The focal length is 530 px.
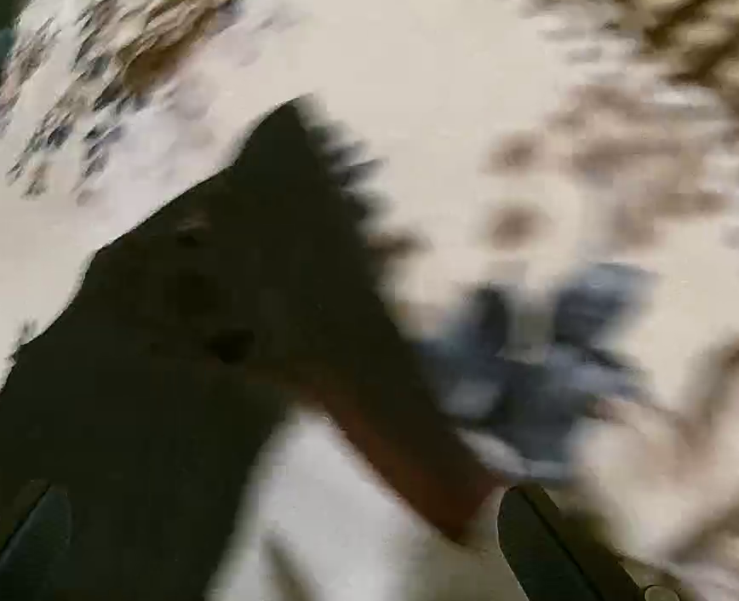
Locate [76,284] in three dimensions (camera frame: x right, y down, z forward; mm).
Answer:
(-247, -16, 395)

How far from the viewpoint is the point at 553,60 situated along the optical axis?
0.260m

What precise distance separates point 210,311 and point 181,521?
0.131m

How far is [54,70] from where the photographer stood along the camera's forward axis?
0.556m

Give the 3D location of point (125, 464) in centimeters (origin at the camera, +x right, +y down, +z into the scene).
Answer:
(-16.0, 10.9, 30.8)

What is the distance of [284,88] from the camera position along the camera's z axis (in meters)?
0.345

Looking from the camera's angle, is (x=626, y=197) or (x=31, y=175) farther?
(x=31, y=175)

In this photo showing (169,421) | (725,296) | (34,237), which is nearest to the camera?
(725,296)

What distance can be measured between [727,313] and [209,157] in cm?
34.1

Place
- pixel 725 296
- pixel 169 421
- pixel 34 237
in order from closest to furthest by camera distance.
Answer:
1. pixel 725 296
2. pixel 169 421
3. pixel 34 237

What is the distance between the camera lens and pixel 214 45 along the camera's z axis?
398mm

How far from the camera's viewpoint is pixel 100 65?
491mm

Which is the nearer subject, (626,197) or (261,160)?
(626,197)

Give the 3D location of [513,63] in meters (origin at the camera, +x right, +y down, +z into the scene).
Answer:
(0.086, -0.135, 0.271)

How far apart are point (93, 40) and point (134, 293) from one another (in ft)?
1.306

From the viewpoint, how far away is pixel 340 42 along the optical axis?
0.334 meters

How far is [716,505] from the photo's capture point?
0.585ft

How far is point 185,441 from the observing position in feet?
0.959

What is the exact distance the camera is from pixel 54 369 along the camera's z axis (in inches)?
14.65

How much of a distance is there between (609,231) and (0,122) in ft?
2.596

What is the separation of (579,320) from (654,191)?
74 millimetres

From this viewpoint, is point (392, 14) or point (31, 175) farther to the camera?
point (31, 175)

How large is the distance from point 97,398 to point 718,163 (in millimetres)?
415
